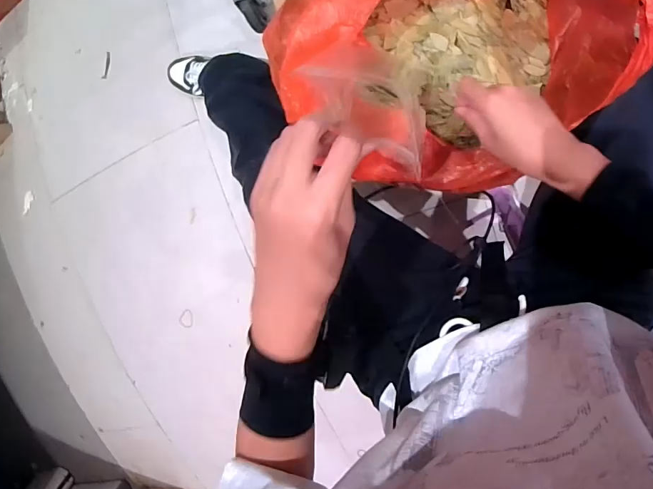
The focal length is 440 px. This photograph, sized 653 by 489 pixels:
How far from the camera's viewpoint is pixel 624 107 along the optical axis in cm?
40.4

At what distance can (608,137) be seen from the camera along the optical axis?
0.415m

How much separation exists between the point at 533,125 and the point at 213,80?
0.686 meters

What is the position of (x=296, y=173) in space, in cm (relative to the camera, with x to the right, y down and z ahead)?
(-2.0, -4.5, 27.7)

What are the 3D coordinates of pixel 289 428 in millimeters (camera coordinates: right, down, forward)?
(-38, 165, 372)

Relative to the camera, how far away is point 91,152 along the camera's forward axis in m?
1.112

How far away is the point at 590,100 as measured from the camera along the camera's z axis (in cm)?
43.3

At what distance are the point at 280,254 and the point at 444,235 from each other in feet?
2.543

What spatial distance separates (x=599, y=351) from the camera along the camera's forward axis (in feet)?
0.914

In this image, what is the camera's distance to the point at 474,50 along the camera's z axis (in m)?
0.548

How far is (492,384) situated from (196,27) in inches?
41.60

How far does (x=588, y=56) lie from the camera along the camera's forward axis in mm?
444

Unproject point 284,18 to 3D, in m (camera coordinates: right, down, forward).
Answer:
(-0.073, -0.317, 0.566)

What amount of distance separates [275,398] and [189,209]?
2.912 feet

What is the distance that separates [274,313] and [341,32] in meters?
0.315

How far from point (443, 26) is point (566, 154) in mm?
304

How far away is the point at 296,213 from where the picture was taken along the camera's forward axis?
0.898 ft

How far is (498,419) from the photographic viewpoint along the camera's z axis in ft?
1.098
